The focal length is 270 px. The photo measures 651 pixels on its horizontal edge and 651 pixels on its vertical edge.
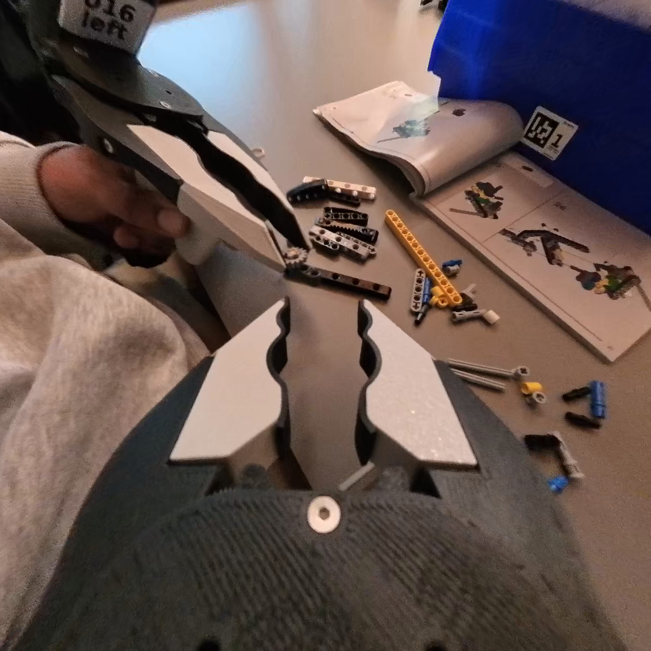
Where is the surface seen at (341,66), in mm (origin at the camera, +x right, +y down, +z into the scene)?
(22, -352, 371)

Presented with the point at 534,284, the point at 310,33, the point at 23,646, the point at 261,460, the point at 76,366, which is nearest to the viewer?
the point at 23,646

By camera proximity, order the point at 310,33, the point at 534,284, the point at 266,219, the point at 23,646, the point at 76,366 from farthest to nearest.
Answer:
the point at 310,33, the point at 534,284, the point at 266,219, the point at 76,366, the point at 23,646

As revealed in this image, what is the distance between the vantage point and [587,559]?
138 millimetres

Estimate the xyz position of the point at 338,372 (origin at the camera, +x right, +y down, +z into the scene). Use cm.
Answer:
(0.9, 3.2, 18.5)

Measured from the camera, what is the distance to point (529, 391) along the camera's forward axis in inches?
6.71

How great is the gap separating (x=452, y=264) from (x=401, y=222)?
0.185ft

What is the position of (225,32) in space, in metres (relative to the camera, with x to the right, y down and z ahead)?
(-0.155, -0.458, 0.426)

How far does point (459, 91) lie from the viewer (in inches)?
11.48

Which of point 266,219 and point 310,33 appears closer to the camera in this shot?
point 266,219

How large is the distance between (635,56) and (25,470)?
38.9 cm

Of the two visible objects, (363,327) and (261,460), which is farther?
(363,327)

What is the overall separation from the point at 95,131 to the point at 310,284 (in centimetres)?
14.3

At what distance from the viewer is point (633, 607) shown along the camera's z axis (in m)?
0.130

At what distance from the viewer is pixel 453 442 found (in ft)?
0.218

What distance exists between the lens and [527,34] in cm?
22.0

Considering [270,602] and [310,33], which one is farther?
[310,33]

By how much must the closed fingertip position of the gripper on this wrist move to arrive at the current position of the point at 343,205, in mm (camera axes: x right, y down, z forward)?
(17, -98, 103)

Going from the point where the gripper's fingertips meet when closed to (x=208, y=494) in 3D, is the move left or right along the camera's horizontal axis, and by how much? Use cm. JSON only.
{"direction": "left", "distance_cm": 2.4}

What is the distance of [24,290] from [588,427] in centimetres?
31.7

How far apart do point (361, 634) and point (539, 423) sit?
0.182m

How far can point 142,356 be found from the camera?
0.137 metres

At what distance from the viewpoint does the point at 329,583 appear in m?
0.042

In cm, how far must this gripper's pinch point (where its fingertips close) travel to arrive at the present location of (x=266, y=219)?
6.9

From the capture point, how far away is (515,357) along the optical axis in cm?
18.7

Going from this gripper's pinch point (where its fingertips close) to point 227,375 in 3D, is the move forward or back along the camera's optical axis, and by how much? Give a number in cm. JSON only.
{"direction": "back", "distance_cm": 6.8}

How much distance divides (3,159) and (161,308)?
0.401 ft
